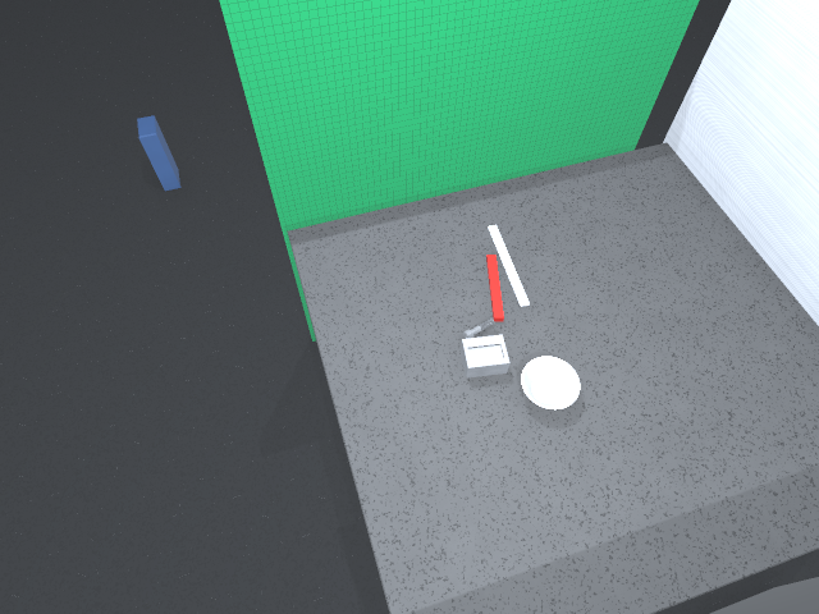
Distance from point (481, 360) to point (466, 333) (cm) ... 7
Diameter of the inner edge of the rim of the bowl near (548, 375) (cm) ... 9
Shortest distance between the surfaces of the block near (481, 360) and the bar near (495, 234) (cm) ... 9
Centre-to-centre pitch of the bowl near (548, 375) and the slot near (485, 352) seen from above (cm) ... 12
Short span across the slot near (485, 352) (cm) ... 3
